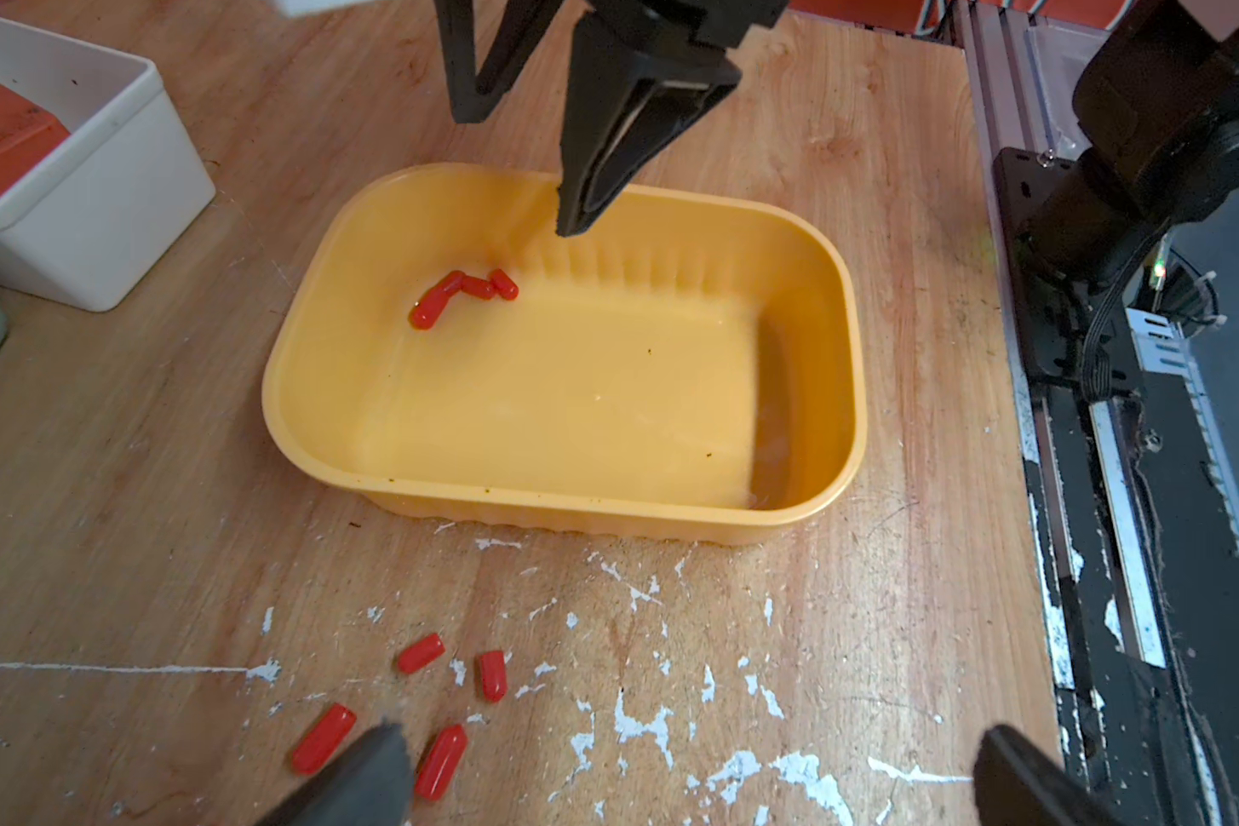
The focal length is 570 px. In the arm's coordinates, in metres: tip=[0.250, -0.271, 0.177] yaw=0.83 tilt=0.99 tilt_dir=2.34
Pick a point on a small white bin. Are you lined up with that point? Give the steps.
Small white bin: at (92, 215)
Where the gripper would land if lowered straight down: (648, 765)
Offset right in the image ≈ -0.274 m
Offset up in the image ≈ 0.214 m
Image right, in the arm's axes = (cos(yaw), sin(yaw)) = (cos(0.83), sin(0.83)) = (0.675, 0.738)
Image up, in the arm's axes = (-sin(yaw), cos(yaw)) = (-0.738, 0.675)
Move = offset right × image right + offset up × image up = -0.274 × (0.675, 0.738) + 0.214 × (-0.738, 0.675) = (-0.343, -0.058) m
Target = tip + move = (0.250, -0.271) + (-0.343, -0.058) = (-0.093, -0.329) m
Length of the move = √((-0.343)² + (-0.058)²) = 0.348 m
Lined up (within 0.02 m)? 0.348 ≥ 0.02, so no
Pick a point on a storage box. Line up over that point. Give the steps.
Storage box: at (649, 398)
Where the gripper would land if lowered straight down: (648, 765)
Offset right in the image ≈ -0.005 m
Offset up in the image ≈ 0.164 m
Image right, in the arm's axes = (cos(yaw), sin(yaw)) = (cos(0.83), sin(0.83)) = (0.675, 0.738)
Image up, in the arm's axes = (-sin(yaw), cos(yaw)) = (-0.738, 0.675)
Move = offset right × image right + offset up × image up = -0.005 × (0.675, 0.738) + 0.164 × (-0.738, 0.675) = (-0.124, 0.107) m
Target = tip + move = (0.250, -0.271) + (-0.124, 0.107) = (0.126, -0.164) m
Length of the move = √((-0.124)² + 0.107²) = 0.164 m
Lined up already (within 0.02 m)? 0.164 ≥ 0.02, so no
